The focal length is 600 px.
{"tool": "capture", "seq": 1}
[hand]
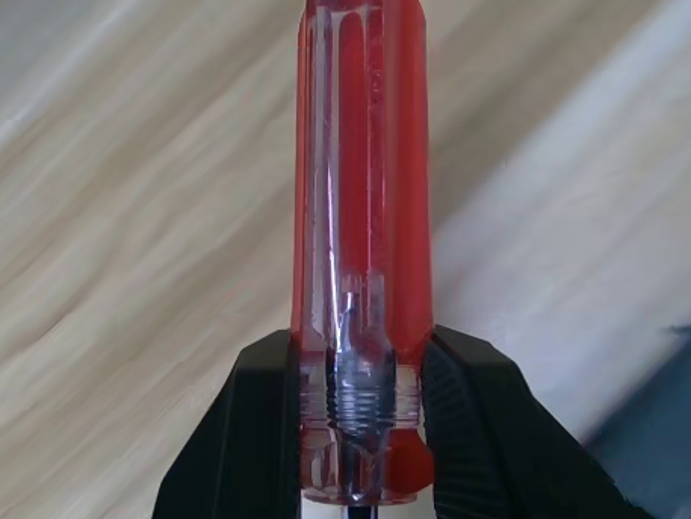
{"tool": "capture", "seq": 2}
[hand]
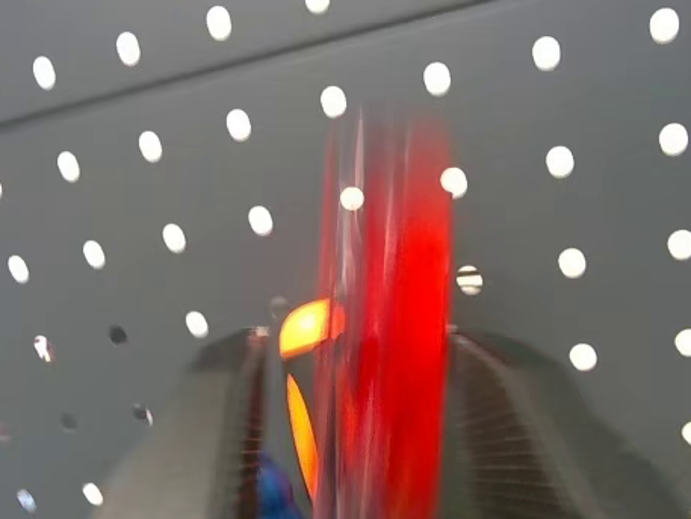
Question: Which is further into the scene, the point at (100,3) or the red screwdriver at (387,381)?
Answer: point at (100,3)

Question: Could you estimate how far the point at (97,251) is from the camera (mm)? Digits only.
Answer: 153

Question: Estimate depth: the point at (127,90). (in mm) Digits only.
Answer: 147

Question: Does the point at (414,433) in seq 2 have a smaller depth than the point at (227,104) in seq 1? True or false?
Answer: True

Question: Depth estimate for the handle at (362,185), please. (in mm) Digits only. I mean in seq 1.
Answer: 101

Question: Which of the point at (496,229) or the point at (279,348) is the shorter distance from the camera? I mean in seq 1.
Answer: point at (279,348)

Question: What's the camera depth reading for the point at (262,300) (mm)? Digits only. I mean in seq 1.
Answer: 159

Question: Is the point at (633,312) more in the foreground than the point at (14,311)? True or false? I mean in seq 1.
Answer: True

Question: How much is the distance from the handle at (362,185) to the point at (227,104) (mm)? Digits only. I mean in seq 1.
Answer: 94

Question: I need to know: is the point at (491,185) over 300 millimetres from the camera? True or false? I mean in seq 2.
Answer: False

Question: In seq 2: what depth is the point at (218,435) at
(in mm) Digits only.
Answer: 67

